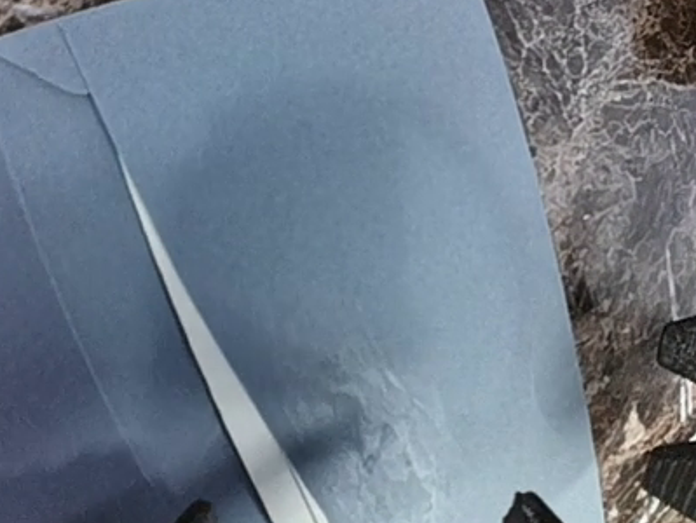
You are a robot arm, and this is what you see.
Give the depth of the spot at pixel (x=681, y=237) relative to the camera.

0.186 meters.

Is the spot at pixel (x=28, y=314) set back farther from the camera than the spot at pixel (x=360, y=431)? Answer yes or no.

No.

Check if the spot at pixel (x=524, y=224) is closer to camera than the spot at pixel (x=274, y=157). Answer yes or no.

No.

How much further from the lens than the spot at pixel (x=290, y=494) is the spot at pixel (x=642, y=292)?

0.059 meters.

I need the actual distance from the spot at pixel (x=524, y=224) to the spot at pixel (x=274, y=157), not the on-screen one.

0.066 meters.

